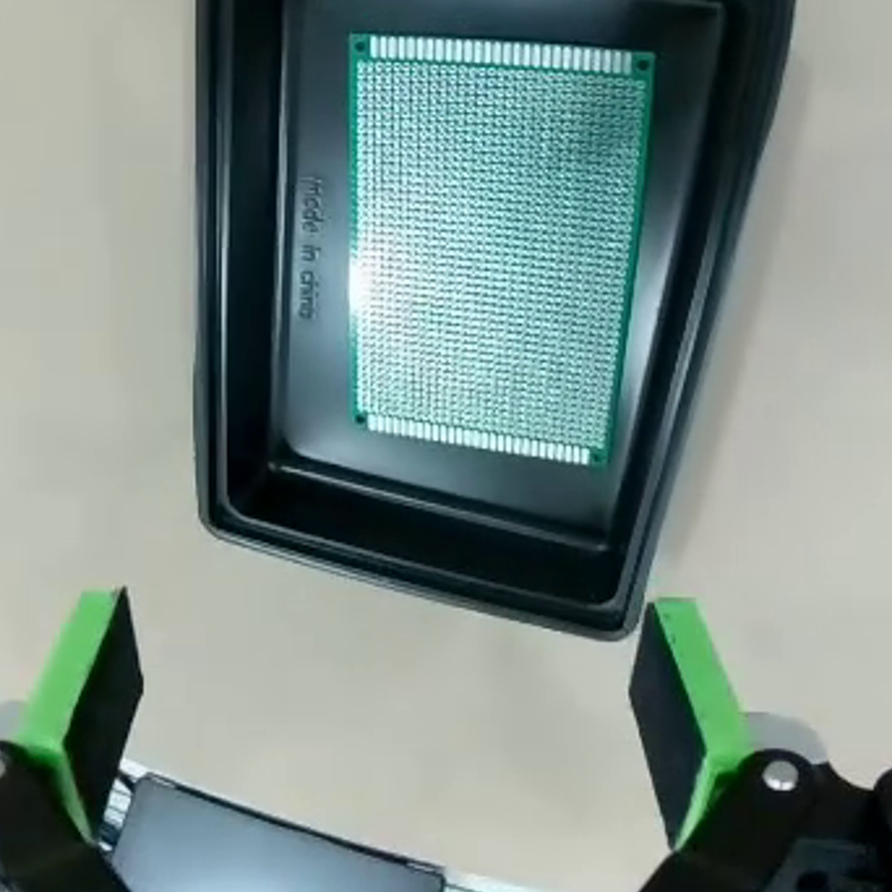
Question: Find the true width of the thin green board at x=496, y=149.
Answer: ~0.079 m

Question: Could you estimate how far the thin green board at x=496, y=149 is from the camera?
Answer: ~0.240 m

